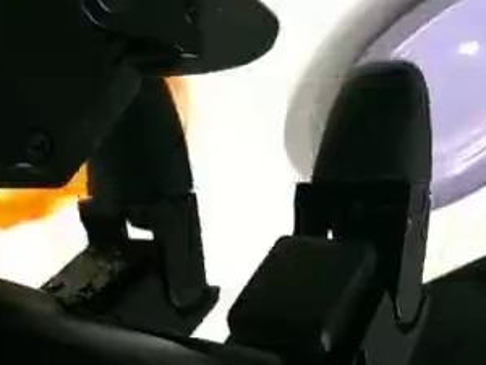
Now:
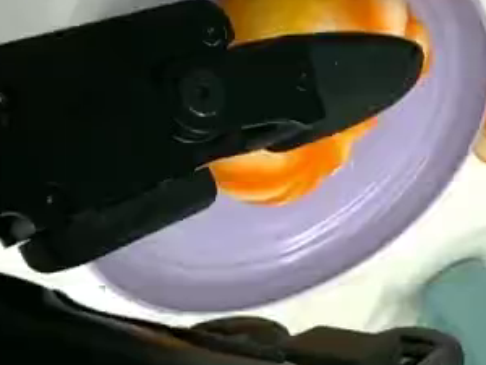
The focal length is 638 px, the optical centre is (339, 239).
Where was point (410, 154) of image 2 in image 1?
out of view
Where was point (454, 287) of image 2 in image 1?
out of view
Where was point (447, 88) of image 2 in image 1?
out of view
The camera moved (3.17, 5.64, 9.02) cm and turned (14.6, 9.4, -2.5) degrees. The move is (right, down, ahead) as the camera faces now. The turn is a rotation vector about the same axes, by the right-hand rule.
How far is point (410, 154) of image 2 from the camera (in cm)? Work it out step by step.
Same point in image 1: out of view, so can't triangulate
Estimated depth ≈ 32.3 cm
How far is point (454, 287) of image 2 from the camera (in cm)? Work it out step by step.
Same point in image 1: out of view, so can't triangulate
Estimated depth ≈ 46.0 cm
